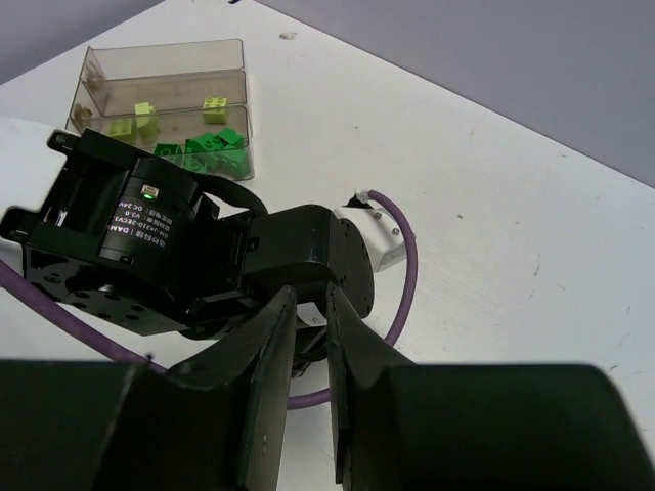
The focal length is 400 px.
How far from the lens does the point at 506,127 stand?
0.609 metres

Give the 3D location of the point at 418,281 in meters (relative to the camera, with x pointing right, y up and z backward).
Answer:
(0.105, -0.035, -0.469)

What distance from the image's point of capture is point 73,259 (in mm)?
164

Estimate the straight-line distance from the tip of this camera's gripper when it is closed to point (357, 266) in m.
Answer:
0.083

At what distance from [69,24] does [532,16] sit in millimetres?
754

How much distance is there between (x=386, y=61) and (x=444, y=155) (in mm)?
233

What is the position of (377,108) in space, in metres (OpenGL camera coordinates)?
(0.077, 0.223, -0.625)

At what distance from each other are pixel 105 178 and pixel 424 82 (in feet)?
1.962

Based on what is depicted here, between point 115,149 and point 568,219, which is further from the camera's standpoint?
point 568,219

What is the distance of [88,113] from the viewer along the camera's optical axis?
55.5cm

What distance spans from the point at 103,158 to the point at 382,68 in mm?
597

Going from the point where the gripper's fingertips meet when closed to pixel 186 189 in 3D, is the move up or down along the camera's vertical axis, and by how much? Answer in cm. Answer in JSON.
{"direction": "up", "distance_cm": 4.8}

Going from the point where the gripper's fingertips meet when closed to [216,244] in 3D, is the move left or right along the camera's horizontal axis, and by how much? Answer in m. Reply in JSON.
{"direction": "left", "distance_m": 0.056}

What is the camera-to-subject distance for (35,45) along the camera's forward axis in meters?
0.680

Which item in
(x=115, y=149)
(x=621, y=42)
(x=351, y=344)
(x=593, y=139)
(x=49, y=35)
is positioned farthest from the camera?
(x=49, y=35)

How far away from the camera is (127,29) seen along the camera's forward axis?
72.9 cm

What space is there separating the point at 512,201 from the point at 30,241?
0.529m

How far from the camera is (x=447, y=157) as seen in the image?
0.575 meters

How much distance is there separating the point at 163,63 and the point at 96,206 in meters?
0.548

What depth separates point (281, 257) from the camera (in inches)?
7.79

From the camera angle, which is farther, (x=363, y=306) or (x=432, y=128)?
(x=432, y=128)

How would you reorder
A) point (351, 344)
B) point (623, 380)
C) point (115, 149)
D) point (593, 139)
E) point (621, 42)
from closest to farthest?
point (351, 344) < point (115, 149) < point (623, 380) < point (621, 42) < point (593, 139)

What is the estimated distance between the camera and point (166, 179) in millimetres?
198

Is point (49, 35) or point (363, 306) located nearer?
point (363, 306)

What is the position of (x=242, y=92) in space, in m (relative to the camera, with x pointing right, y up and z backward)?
(-0.133, 0.247, -0.620)

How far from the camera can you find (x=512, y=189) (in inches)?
21.46

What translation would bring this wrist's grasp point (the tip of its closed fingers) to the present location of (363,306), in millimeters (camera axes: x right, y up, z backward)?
(27, -15, -78)
